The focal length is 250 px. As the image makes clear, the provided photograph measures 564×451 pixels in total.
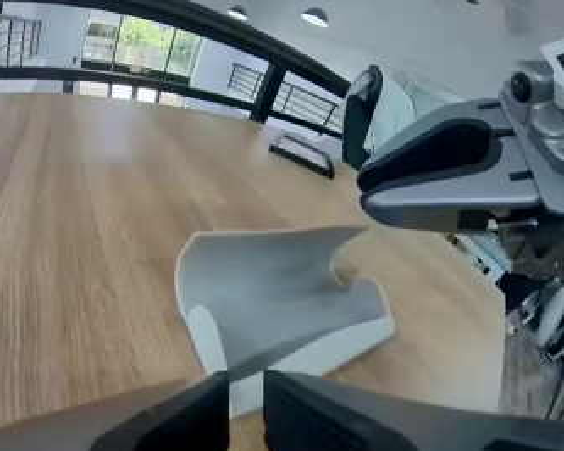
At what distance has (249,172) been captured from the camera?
0.39 metres

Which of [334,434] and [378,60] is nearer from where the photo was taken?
[334,434]

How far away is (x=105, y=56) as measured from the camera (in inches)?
186.43

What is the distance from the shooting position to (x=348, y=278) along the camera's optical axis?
0.856 ft

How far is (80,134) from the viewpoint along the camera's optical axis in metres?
0.27

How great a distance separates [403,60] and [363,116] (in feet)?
15.30

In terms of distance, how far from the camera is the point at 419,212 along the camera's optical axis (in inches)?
5.64

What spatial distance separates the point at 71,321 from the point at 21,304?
0.03 m

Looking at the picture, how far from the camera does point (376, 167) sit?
176mm

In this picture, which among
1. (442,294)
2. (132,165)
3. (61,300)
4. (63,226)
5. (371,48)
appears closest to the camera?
(61,300)

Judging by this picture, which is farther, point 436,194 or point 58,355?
point 436,194

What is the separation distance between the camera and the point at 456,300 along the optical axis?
0.35m

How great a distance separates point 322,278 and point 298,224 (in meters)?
0.11

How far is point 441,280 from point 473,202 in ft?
1.02

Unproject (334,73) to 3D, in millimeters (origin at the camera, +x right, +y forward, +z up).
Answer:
(227, 980, 617)

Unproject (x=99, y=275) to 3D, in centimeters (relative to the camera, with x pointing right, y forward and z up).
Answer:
(-11.7, 13.7, -3.2)

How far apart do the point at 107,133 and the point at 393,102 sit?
0.98 m

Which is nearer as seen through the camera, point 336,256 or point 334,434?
point 334,434

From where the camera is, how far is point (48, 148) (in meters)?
0.22

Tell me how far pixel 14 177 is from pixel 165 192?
15.3 cm

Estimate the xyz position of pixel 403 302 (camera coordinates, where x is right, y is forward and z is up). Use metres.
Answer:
(0.139, 0.274, -0.084)

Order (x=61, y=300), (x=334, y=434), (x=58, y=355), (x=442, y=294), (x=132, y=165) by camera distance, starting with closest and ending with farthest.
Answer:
(x=334, y=434) < (x=58, y=355) < (x=61, y=300) < (x=132, y=165) < (x=442, y=294)

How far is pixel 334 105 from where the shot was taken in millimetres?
5373
